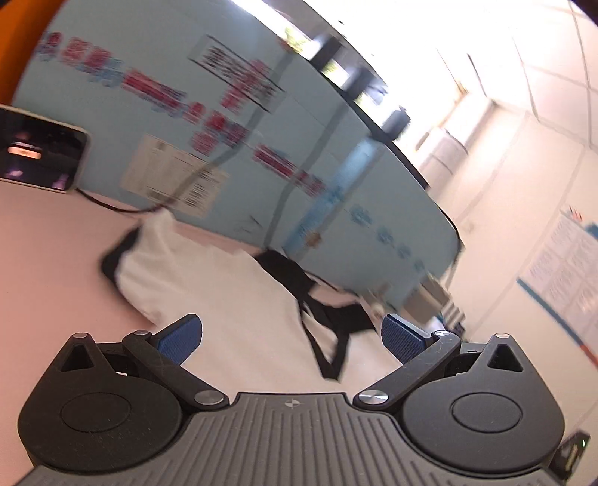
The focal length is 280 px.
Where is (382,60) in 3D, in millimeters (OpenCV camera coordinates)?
(879, -1789, 2102)

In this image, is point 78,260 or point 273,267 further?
point 273,267

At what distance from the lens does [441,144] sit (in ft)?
5.931

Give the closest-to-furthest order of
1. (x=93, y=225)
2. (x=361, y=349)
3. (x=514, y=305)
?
(x=93, y=225), (x=361, y=349), (x=514, y=305)

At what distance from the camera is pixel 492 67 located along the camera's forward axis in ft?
5.044

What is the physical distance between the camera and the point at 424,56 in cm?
207.9

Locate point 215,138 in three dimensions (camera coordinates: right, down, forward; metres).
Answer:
(-0.092, -0.138, 0.322)

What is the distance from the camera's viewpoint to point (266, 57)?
0.283 m

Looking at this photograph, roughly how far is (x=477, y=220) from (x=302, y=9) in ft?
9.457

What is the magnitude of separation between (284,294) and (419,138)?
277.7 cm

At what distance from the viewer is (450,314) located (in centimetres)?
177.8

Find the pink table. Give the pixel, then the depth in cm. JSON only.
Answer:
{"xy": [52, 254], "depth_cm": 16.7}

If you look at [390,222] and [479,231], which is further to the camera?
[479,231]

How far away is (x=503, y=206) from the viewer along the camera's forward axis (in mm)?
1778

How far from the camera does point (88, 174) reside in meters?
0.256

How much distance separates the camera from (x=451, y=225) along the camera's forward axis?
0.631 meters

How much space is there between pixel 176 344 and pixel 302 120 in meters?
0.346

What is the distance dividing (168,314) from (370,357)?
0.267 meters
